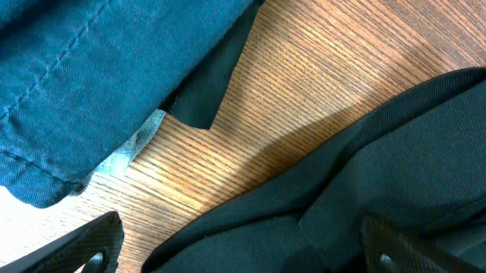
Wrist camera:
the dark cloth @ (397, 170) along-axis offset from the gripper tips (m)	0.04
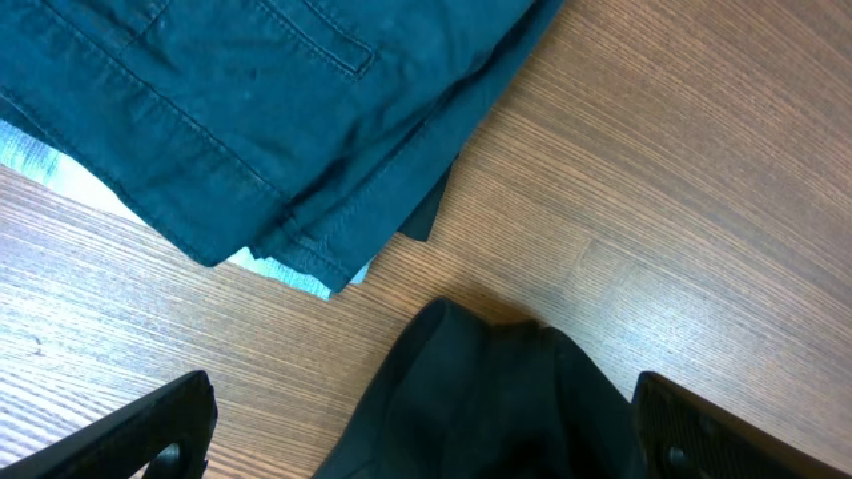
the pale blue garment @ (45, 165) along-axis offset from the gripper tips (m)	0.13
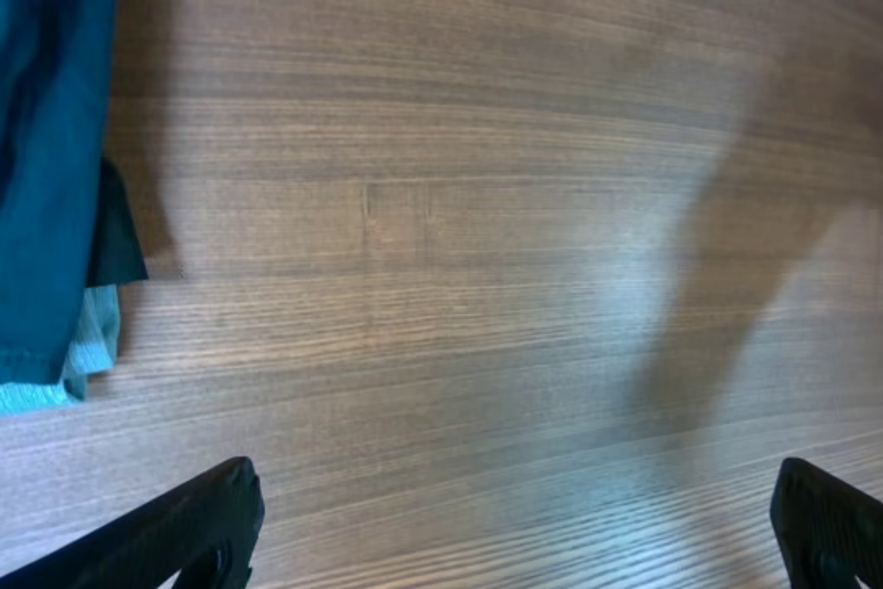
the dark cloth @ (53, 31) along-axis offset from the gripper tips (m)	0.15
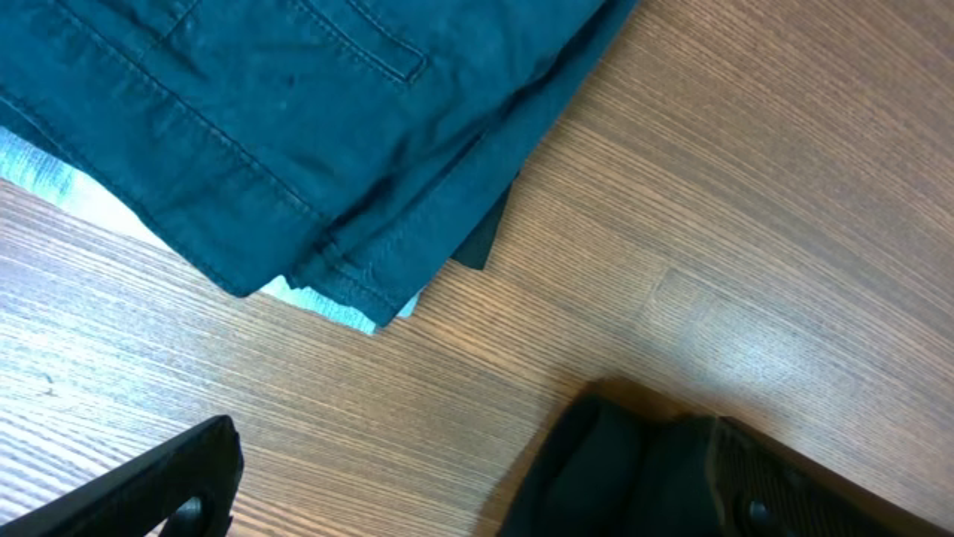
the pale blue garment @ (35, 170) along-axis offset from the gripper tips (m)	0.13
